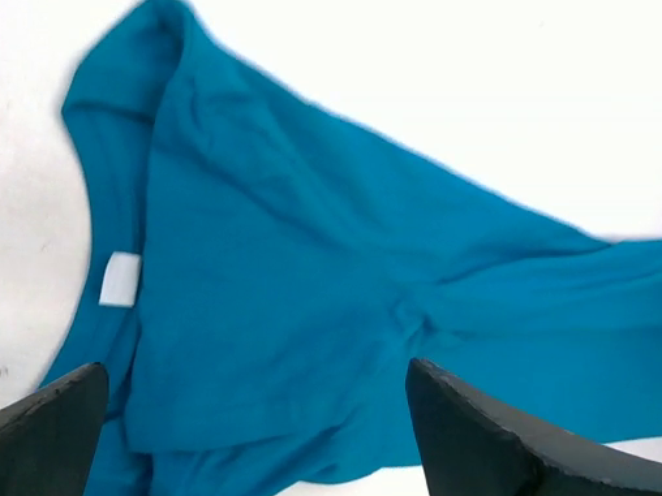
Query: If the white label near x=123, y=272 were removed, would the number of items to the right of the gripper, from the camera's view, go down?
Result: No
Query: Sharing only one half of the picture, right or left, which half would mostly leave out the white label near x=123, y=272?
Result: Right
